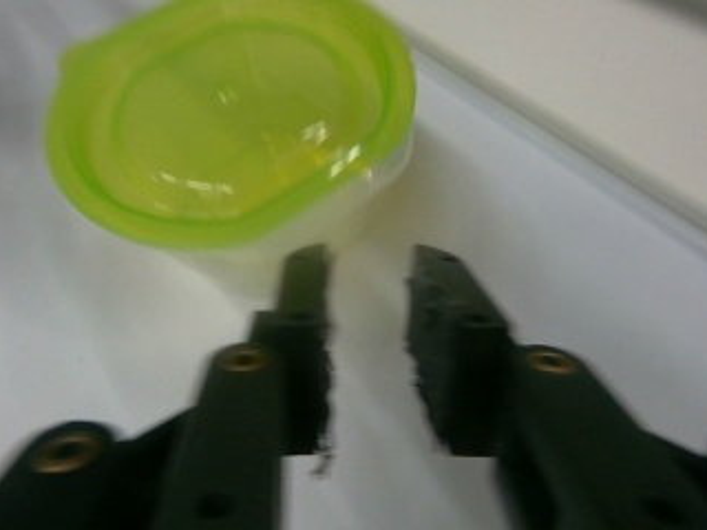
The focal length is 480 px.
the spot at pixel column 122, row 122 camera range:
14.1 centimeters
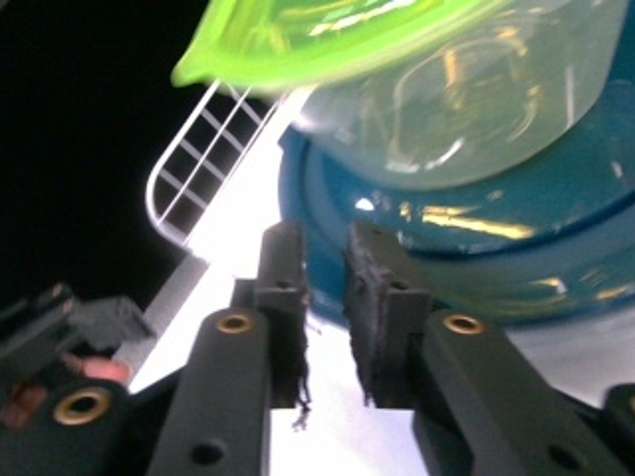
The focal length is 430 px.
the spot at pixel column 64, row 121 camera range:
95.1 centimeters
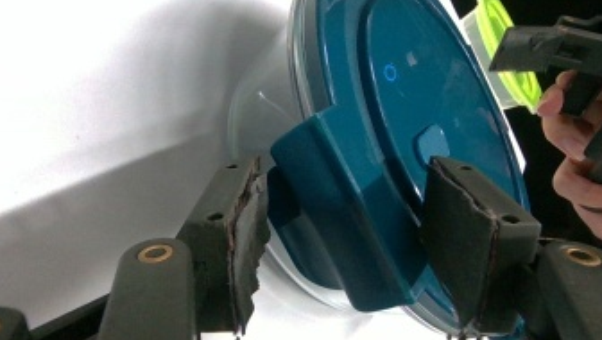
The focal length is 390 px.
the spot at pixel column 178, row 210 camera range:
13.1 centimeters
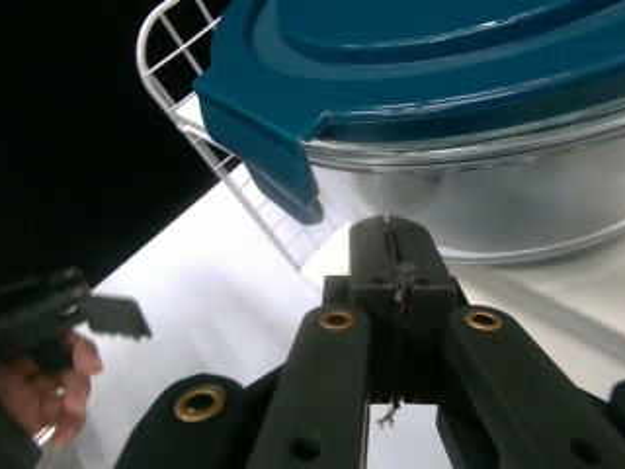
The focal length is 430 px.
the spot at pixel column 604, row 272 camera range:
28.1 centimeters
